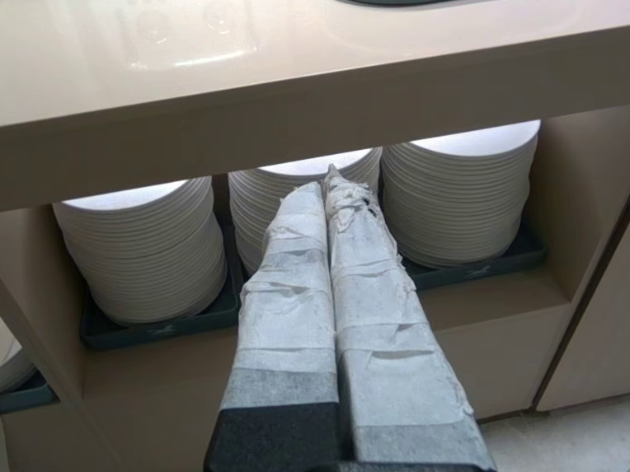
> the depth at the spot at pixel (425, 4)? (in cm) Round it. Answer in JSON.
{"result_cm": 60}
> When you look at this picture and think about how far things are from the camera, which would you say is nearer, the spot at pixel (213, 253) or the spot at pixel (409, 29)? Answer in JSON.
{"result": "spot at pixel (409, 29)"}
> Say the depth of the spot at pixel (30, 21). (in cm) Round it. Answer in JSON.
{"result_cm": 63}
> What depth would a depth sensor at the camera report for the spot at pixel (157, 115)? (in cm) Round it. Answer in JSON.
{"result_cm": 49}
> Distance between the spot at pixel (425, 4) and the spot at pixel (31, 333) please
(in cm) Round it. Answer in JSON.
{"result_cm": 65}
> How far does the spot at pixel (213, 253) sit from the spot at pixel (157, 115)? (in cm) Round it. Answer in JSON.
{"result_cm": 40}
